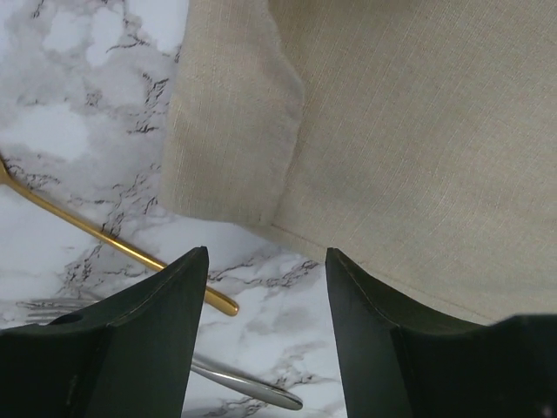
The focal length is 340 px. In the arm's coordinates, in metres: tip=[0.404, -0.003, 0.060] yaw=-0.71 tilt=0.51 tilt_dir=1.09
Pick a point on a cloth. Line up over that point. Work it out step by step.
Cloth: pixel (381, 131)
Spot straight below the gripper: (278, 219)
Offset right in the picture ≈ 0.050 m
Offset up in the picture ≈ 0.049 m
Picture right, in the arm's axes = (cos(yaw), sin(yaw)) = (cos(-0.71), sin(-0.71)) = (0.758, -0.652)
Picture up, in the arm's axes = (-sin(yaw), cos(yaw)) = (0.652, 0.758)
Move = offset right * picture right + offset up * picture up = 0.050 * (0.758, -0.652) + 0.049 * (0.652, 0.758) = (0.070, 0.005) m
Goal = tip + move = (0.404, -0.003) + (0.070, 0.005) = (0.474, 0.002) m
Length of the move = sqrt(0.070^2 + 0.005^2) = 0.070 m
Already lined up (within 0.02 m)? 0.070 >= 0.02, so no
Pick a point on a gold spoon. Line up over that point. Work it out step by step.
Gold spoon: pixel (215, 298)
Spot straight below the gripper: (278, 219)
Offset right in the picture ≈ -0.040 m
Offset up in the picture ≈ -0.056 m
Picture right, in the arm's axes = (cos(yaw), sin(yaw)) = (cos(-0.71), sin(-0.71)) = (0.758, -0.652)
Picture up, in the arm's axes = (-sin(yaw), cos(yaw)) = (0.652, 0.758)
Move = offset right * picture right + offset up * picture up = -0.040 * (0.758, -0.652) + (-0.056) * (0.652, 0.758) = (-0.067, -0.016) m
Goal = tip + move = (0.404, -0.003) + (-0.067, -0.016) = (0.337, -0.019) m
Length of the move = sqrt((-0.067)^2 + (-0.016)^2) = 0.069 m
Already lined up (within 0.02 m)? 0.069 >= 0.02, so no
